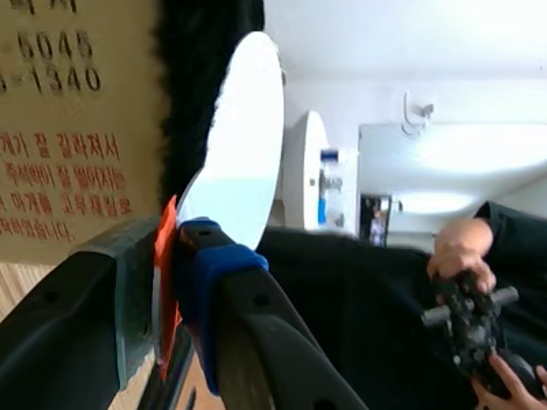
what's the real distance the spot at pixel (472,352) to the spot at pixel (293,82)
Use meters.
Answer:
1.97
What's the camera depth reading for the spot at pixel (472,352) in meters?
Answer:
0.77
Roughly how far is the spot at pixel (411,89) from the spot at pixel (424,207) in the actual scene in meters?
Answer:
0.78
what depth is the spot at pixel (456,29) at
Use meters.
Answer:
2.01
